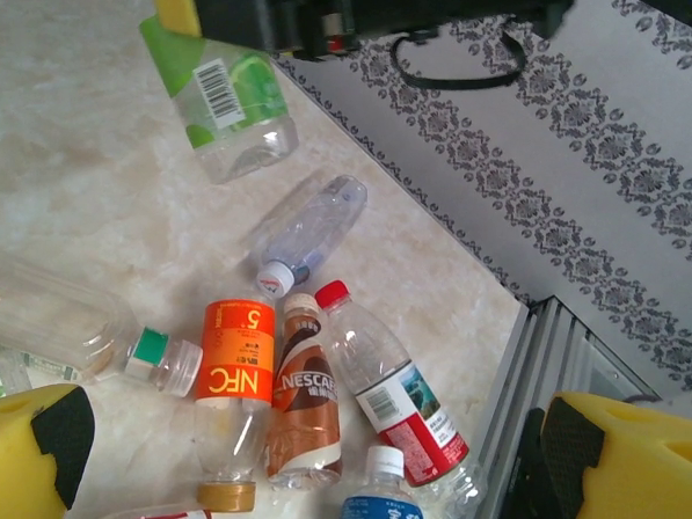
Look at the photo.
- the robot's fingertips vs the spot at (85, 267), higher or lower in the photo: lower
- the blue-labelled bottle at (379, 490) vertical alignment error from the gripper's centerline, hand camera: down by 25.1 cm
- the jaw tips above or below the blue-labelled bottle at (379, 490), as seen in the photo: above
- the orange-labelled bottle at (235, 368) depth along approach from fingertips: 19.1 cm
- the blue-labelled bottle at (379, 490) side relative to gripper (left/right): right
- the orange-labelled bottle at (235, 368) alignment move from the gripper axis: left by 5.9 cm and down by 15.7 cm
